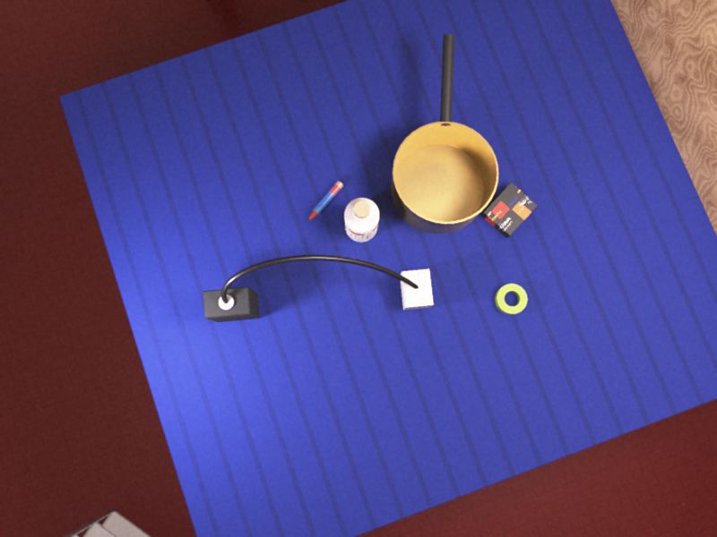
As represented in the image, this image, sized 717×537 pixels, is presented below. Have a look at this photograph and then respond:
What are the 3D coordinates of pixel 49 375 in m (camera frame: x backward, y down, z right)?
(-2.083, 0.339, -0.977)

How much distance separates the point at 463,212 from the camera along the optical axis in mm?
1347

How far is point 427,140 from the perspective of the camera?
1.339m

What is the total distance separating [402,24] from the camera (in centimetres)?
141.1

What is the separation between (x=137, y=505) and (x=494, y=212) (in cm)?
145.5

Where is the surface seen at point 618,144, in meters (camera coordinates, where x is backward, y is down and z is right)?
(-1.375, -0.259, 0.544)

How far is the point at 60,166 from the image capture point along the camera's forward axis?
218.4cm

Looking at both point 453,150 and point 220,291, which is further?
point 453,150

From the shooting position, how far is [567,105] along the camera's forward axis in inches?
54.61

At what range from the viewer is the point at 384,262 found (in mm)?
1335

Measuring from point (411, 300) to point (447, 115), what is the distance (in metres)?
0.360

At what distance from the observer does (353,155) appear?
1368 millimetres

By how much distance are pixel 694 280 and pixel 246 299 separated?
0.896 meters

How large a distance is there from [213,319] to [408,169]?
0.496m

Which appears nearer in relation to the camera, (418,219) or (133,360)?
(418,219)

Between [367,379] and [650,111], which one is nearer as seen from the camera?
[367,379]

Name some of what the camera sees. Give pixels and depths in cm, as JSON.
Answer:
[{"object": "box", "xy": [509, 210], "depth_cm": 132.3}, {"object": "marker", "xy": [325, 200], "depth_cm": 133.7}]

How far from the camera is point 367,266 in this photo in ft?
3.915
